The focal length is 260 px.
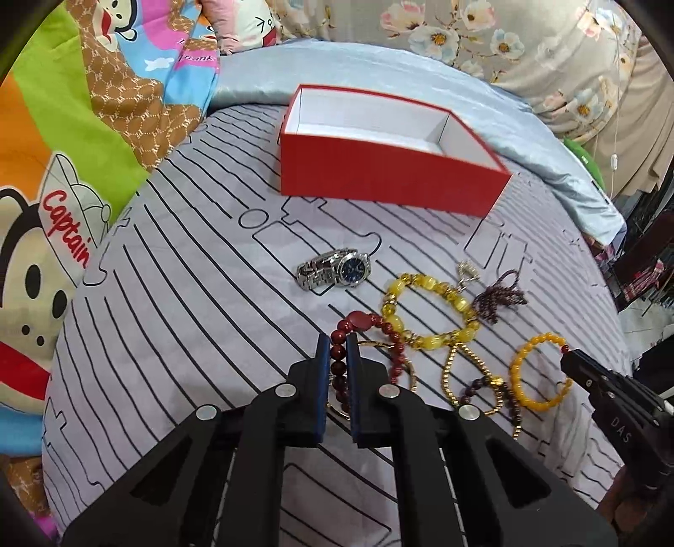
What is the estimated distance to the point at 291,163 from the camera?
0.204m

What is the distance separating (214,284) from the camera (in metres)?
0.173

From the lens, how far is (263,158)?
0.267m

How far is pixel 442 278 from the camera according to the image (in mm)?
204

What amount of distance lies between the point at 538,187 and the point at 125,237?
0.619 metres

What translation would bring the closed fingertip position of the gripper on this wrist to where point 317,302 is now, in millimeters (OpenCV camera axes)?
(-13, -15, 48)

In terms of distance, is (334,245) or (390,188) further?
(390,188)

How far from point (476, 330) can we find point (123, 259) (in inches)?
11.77

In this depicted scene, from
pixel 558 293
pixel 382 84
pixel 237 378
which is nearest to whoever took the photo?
pixel 237 378

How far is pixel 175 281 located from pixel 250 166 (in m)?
0.153

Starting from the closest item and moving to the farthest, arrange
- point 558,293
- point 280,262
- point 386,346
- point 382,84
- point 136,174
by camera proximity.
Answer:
point 386,346 → point 280,262 → point 558,293 → point 136,174 → point 382,84

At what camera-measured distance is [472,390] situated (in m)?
0.148

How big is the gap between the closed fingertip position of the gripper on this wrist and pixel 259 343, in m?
0.056

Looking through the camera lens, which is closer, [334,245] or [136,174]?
[334,245]

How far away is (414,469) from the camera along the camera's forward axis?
4.2 cm

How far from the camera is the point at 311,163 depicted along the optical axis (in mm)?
205

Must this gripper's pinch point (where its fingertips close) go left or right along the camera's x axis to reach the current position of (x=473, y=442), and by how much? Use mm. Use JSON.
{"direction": "right", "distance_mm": 34}

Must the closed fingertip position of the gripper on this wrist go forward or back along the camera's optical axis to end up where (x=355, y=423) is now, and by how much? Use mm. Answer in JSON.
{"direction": "back", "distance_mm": 66}

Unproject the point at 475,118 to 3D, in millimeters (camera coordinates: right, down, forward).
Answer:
(294, -330, 421)

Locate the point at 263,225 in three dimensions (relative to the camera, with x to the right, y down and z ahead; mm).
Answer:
(-62, -40, 209)

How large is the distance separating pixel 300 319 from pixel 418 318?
0.084m

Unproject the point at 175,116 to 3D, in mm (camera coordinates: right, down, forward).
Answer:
(-268, -260, 308)

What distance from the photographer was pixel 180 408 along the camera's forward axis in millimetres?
121

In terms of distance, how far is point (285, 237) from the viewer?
0.672 feet

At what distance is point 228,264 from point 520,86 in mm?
1403

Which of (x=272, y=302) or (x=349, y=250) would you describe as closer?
(x=272, y=302)

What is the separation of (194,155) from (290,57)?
525mm
